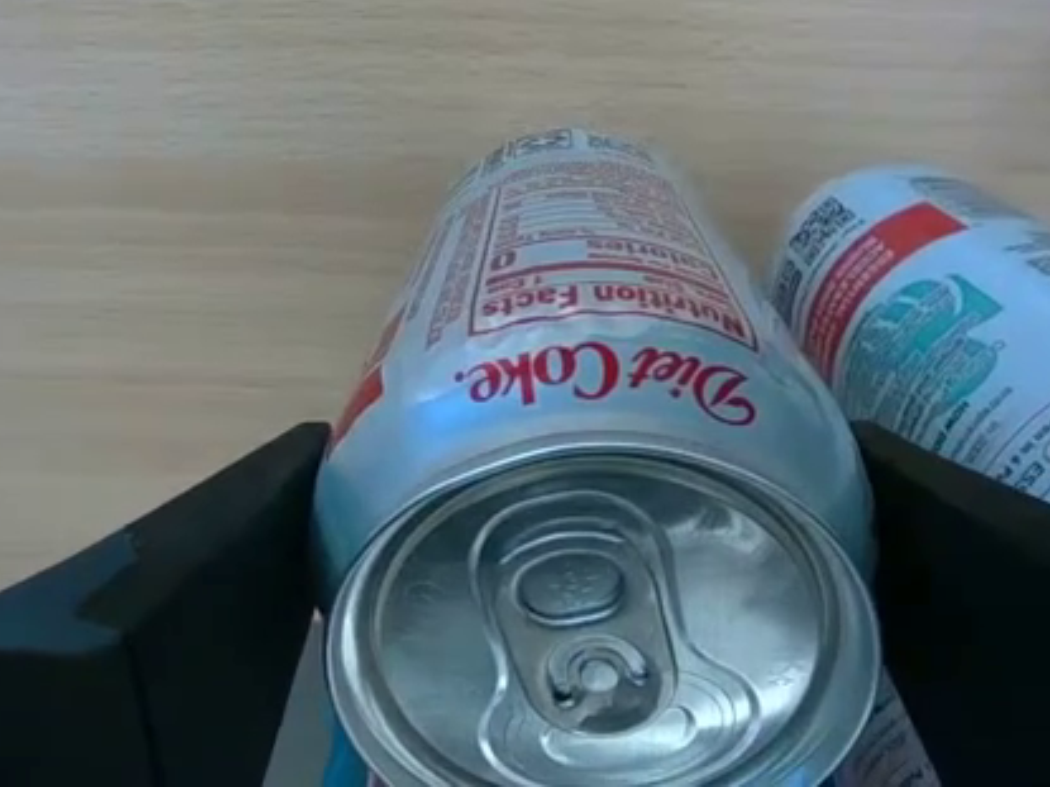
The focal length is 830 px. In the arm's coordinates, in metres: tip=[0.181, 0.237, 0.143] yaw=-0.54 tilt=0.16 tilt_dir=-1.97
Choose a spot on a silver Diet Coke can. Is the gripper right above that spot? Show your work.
Silver Diet Coke can: pixel (588, 507)
Spot straight below the gripper: (597, 471)
Error right in the picture ~ -0.004 m
Error up in the picture ~ 0.019 m, after correcting for the viewing angle (in raw pixels, the point is below the landing spot)
Picture right, in the arm's axes = (cos(yaw), sin(yaw)) = (cos(-0.54), sin(-0.54)) = (0.858, -0.514)
Picture up, in the arm's axes = (-sin(yaw), cos(yaw)) = (0.514, 0.858)
Move = error right * picture right + error up * picture up = -0.004 * (0.858, -0.514) + 0.019 * (0.514, 0.858) = (0.006, 0.018) m
New position = tip + move = (0.181, 0.237) + (0.006, 0.018) = (0.187, 0.255) m
Distance to move = sqrt(0.006**2 + 0.018**2) = 0.019 m
Lined up (within 0.02 m)? 0.019 < 0.02, so yes
